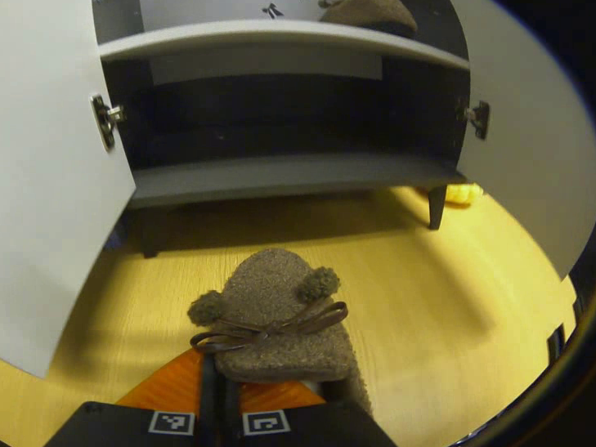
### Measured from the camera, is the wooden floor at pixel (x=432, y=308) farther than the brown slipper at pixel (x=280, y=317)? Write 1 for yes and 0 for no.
1

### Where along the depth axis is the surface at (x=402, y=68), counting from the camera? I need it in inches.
Estimated at 15.4 inches.

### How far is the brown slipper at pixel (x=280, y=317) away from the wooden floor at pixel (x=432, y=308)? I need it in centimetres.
Estimated: 26.2 centimetres.

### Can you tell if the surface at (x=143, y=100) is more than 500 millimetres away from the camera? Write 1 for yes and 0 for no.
0

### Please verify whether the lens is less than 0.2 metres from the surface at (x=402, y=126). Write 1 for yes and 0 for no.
0

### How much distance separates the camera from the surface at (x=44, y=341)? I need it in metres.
I'd say 0.085 metres.

